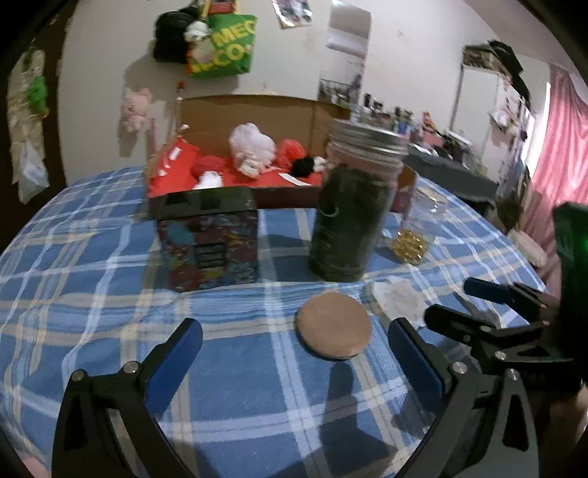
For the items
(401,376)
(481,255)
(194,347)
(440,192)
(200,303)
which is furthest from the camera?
(440,192)

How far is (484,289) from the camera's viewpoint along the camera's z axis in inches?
6.45

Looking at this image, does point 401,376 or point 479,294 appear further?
point 479,294

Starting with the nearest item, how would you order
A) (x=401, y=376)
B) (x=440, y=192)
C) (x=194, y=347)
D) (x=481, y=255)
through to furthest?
(x=194, y=347) < (x=401, y=376) < (x=481, y=255) < (x=440, y=192)

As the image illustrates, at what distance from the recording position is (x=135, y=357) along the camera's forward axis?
108 mm

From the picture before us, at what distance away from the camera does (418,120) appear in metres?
1.355

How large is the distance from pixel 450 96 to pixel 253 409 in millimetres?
2345

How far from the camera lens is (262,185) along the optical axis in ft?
1.066

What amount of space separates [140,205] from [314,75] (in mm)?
1333

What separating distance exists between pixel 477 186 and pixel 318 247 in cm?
151.6

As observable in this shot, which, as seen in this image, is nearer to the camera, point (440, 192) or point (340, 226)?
point (340, 226)

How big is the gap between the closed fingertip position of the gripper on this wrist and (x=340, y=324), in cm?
3.9

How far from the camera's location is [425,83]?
1160 millimetres

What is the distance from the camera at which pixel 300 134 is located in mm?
446

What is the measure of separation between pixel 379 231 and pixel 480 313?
0.504 feet

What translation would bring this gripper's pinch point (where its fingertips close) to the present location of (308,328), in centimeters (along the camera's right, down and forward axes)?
(1.0, 1.4, 1.2)

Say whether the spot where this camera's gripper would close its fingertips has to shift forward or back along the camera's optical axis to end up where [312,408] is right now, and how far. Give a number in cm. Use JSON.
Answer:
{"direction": "back", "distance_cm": 2.4}

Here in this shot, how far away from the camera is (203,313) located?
146 mm

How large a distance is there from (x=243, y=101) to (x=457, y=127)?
2.024 meters

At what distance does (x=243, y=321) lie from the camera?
5.80 inches

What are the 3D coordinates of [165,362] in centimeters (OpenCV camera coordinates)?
(-5.0, 4.1, 7.0)

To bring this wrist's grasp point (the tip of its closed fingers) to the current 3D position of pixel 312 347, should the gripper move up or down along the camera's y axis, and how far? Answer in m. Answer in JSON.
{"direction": "down", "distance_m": 0.023}

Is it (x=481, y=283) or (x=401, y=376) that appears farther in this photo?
(x=481, y=283)

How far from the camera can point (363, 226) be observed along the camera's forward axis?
0.519 feet

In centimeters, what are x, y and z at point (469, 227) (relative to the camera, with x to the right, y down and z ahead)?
(34.0, -5.4, 34.0)

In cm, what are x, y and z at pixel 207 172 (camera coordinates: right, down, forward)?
(-12.3, -11.6, 28.6)

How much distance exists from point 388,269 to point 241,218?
0.497 ft
